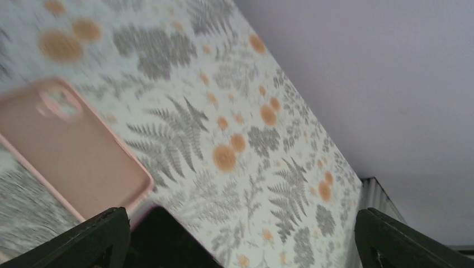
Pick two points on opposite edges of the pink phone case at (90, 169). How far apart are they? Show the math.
Physical size ≈ 16.2 cm
Endpoints: (14, 93), (135, 213)
Apparent size = √((135 − 14)² + (213 − 93)²) = 170 px
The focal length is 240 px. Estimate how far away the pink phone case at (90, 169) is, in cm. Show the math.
Depth = focal length × physical size / apparent size = 240 × 16.2 / 170 = 22.9 cm
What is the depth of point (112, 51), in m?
0.302
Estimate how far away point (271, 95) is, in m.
0.491
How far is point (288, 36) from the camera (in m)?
0.561
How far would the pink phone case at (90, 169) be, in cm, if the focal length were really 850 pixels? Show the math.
Depth = focal length × physical size / apparent size = 850 × 16.2 / 170 = 81.0 cm
